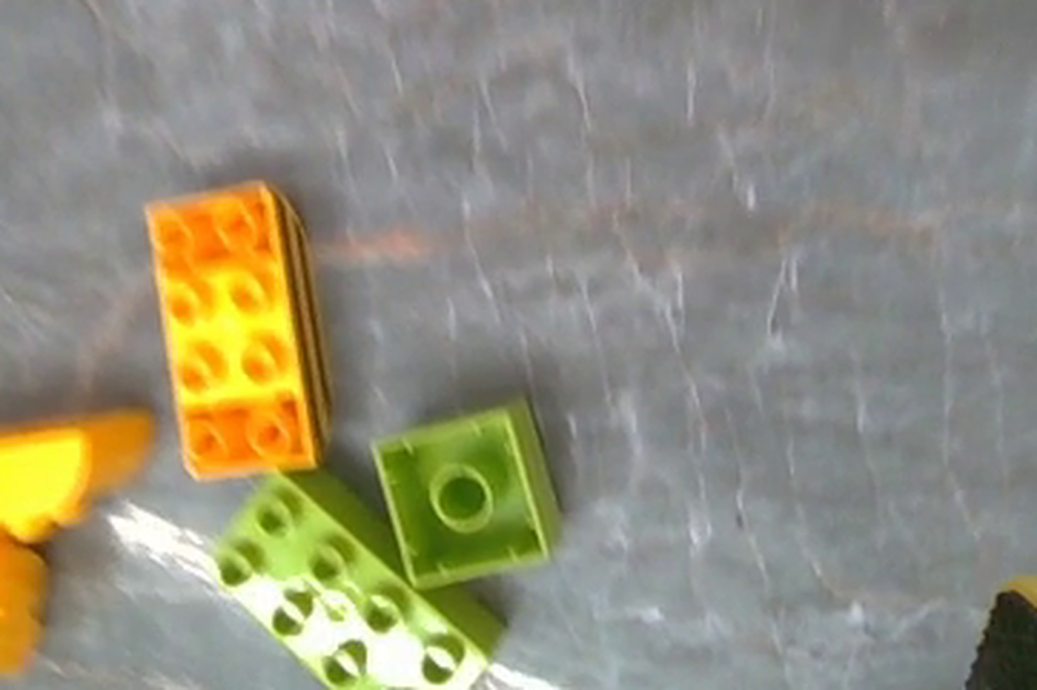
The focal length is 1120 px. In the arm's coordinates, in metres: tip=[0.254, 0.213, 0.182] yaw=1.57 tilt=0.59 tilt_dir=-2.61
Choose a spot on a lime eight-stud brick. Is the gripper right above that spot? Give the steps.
Lime eight-stud brick: at (307, 559)
Going straight down, the gripper lands at: (654, 396)
Gap right in the picture ~ -0.073 m
Gap up in the picture ~ -0.036 m
Picture right, in the arm's axes = (cos(yaw), sin(yaw)) = (cos(1.57), sin(1.57)) = (0.001, 1.000)
Picture up, in the arm's axes = (-sin(yaw), cos(yaw)) = (-1.000, 0.001)
Move = gap right * picture right + gap up * picture up = -0.073 * (0.001, 1.000) + (-0.036) * (-1.000, 0.001) = (0.036, -0.073) m
Target = tip + move = (0.254, 0.213) + (0.036, -0.073) = (0.290, 0.140) m
Length of the move = sqrt(0.036**2 + (-0.073)**2) = 0.081 m
Lined up (within 0.02 m)? 0.081 >= 0.02, so no
